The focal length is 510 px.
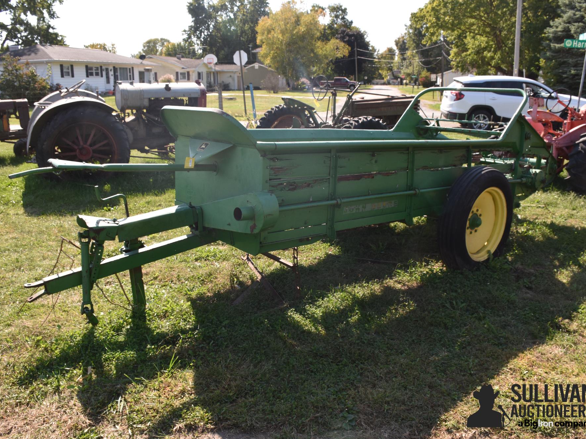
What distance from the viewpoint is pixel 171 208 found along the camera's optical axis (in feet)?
12.2

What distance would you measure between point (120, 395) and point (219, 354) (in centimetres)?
67

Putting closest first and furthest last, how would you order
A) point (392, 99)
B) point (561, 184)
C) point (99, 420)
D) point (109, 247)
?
point (99, 420), point (109, 247), point (561, 184), point (392, 99)

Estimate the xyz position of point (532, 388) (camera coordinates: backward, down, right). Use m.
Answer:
(-3.01, 1.00, 1.41)

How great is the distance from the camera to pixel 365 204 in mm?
3969

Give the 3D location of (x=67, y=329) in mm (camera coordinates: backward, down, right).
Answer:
(-3620, 792, -1626)

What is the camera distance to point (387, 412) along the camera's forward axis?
2788 millimetres

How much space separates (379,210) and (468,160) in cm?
119

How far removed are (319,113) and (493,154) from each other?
50.9ft

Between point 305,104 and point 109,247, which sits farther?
point 305,104

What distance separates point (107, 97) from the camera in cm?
3261

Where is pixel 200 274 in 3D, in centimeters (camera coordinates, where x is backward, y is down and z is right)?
(-463, 51, -86)

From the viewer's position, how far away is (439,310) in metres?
3.98

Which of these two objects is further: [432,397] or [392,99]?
[392,99]

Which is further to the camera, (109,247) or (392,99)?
(392,99)

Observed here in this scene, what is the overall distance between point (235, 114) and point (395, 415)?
16917 millimetres

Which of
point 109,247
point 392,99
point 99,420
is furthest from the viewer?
point 392,99

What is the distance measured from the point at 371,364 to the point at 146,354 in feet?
4.80

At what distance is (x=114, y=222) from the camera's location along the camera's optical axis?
3286mm

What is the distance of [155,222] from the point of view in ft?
11.5

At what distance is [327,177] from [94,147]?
5070mm

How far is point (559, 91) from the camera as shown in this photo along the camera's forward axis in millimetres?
15512

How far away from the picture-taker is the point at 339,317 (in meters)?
3.85
